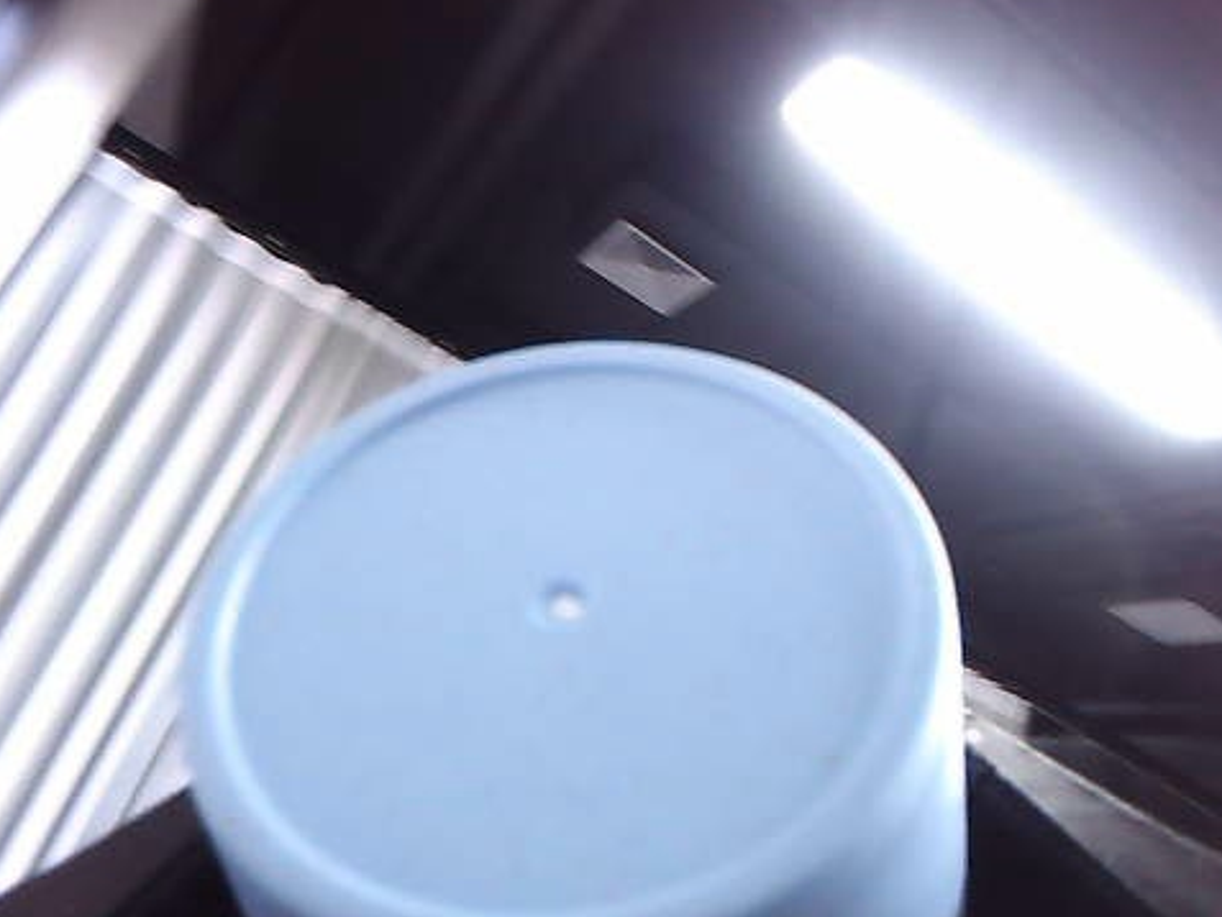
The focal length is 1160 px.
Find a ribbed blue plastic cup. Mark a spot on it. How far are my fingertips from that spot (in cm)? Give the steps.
Where the fingertips would meet: pixel (625, 746), depth ~ 13.3 cm
Ribbed blue plastic cup: pixel (575, 726), depth ~ 8.1 cm
Forward = object depth - fingertip depth = 8.1 - 13.3 = -5.2 cm
Right of the fingertips ~ -0.3 cm
Down from the fingertips ~ -1.2 cm
Total distance = sqrt(forward**2 + right**2 + down**2) = sqrt((-5.2)**2 + (-0.3)**2 + (-1.2)**2) = 5.3 cm
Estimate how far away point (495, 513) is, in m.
0.09
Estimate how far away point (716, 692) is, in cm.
8.2
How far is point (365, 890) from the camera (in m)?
0.07
